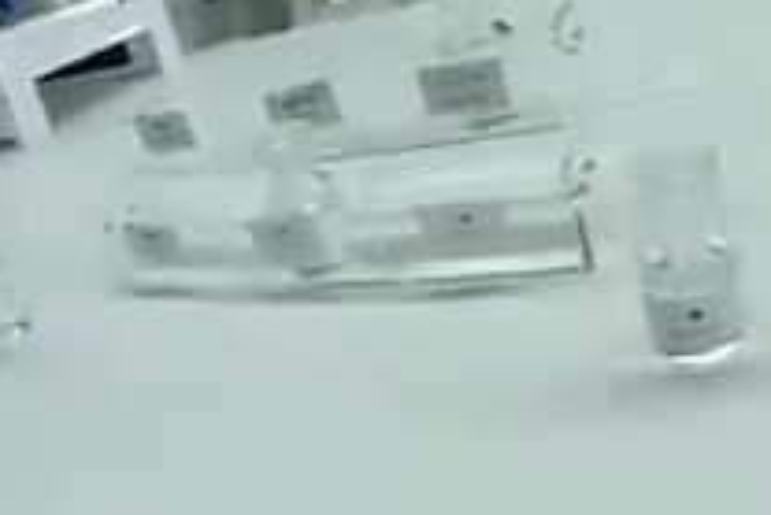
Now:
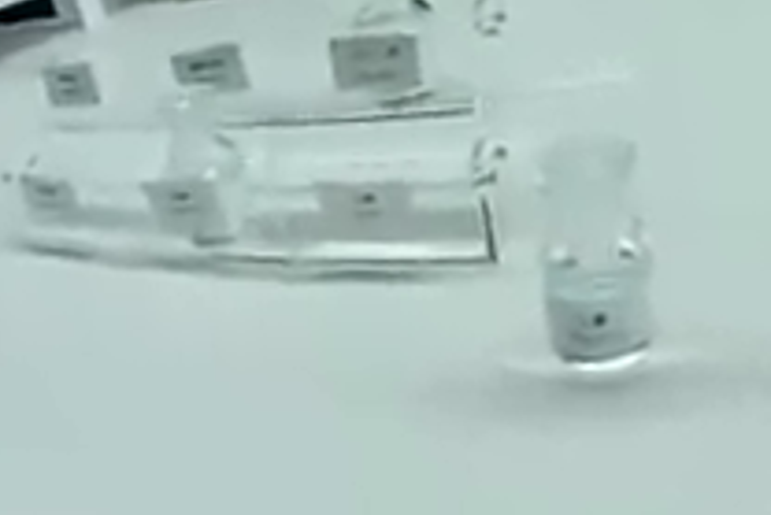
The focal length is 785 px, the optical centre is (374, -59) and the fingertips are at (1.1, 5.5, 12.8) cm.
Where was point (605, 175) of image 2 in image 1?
[692, 177]
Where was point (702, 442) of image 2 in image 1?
out of view
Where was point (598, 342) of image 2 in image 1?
[695, 337]
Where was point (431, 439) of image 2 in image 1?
[543, 441]
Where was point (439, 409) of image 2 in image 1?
[540, 416]
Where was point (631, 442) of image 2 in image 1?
[728, 434]
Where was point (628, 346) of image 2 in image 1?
[723, 338]
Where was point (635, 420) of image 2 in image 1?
[732, 410]
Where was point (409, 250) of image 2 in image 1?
[509, 264]
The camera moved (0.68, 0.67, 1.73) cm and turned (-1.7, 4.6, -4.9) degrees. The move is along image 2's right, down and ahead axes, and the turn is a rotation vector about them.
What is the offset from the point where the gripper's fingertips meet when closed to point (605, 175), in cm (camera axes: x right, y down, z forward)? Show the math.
Same point in image 1: (692, 177)
Lens distortion: too large to triangulate
Estimated depth ≈ 26.2 cm
Right of the camera ≈ 8.2 cm
Down from the camera ≈ 8.3 cm
Offset = (right, down, depth) - fingertips = (8.2, 8.3, 26.2) - (1.1, 5.5, 12.8) = (7.1, 2.8, 13.4) cm
Is that point where the fingertips would close? no
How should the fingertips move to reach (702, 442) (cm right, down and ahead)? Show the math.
Same point in image 1: out of view, so can't triangulate
Estimated depth ≈ 21.0 cm
Right of the camera ≈ 11.2 cm
Down from the camera ≈ 17.1 cm
Offset = (right, down, depth) - fingertips = (11.2, 17.1, 21.0) - (1.1, 5.5, 12.8) = (10.1, 11.6, 8.2) cm
Is that point where the fingertips would close? no
